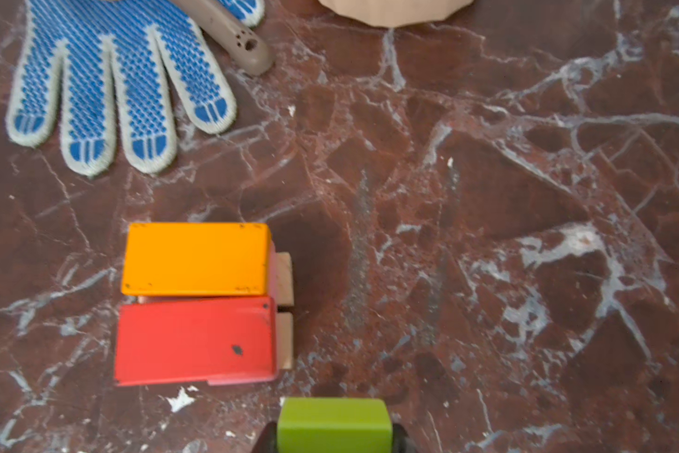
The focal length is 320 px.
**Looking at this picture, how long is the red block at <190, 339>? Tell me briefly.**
Taking its longest dimension, the red block at <190, 339> measures about 6.1 centimetres.

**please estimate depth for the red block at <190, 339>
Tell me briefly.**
Looking through the camera, the red block at <190, 339> is about 12.3 centimetres away.

